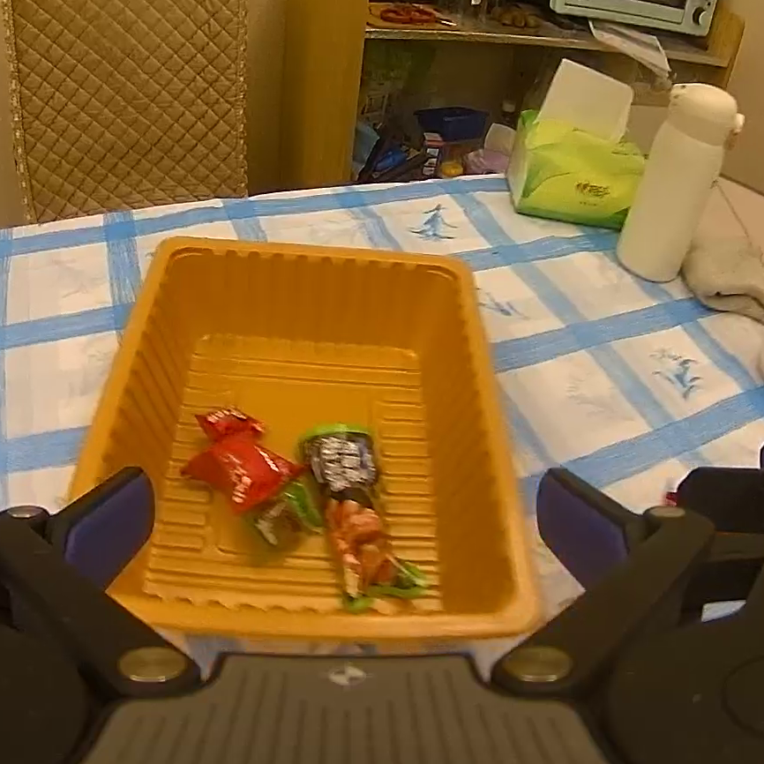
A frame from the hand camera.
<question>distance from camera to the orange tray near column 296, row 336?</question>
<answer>46.6 cm</answer>
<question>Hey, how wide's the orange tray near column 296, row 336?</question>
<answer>21.3 cm</answer>
